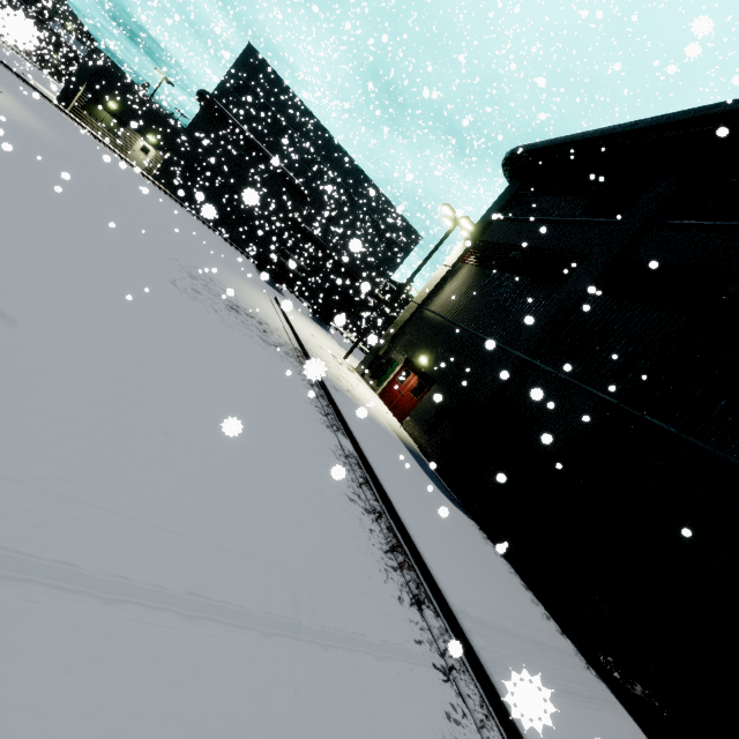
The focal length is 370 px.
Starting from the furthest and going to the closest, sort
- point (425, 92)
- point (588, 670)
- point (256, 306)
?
point (256, 306) > point (425, 92) > point (588, 670)

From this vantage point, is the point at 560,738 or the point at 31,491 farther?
the point at 560,738

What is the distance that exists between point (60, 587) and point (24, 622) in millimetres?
276

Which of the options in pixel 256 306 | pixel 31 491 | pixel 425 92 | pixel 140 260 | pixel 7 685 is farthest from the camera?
pixel 256 306

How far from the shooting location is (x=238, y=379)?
299 inches

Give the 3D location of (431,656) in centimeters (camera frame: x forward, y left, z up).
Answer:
(440, -74, -342)

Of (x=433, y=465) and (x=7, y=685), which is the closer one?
(x=7, y=685)

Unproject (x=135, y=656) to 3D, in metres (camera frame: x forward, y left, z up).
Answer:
(2.32, 1.47, -1.80)

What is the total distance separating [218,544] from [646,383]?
10517mm

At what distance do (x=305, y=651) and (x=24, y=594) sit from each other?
2.13 meters

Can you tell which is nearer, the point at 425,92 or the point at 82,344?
the point at 82,344

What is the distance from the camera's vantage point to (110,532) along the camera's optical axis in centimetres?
287

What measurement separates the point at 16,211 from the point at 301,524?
25.4 ft

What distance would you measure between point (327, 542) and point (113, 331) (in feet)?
14.5

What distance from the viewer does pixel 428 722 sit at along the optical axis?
3.52 metres

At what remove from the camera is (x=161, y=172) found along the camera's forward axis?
34406 millimetres

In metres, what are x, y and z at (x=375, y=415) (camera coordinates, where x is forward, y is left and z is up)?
(13.48, -0.23, -1.66)

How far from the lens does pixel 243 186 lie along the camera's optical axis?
122ft

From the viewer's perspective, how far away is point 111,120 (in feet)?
106

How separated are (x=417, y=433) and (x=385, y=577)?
9.53 meters

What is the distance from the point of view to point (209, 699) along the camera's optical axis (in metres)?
2.41

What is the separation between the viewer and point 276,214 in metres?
39.1

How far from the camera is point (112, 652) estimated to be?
2254 millimetres
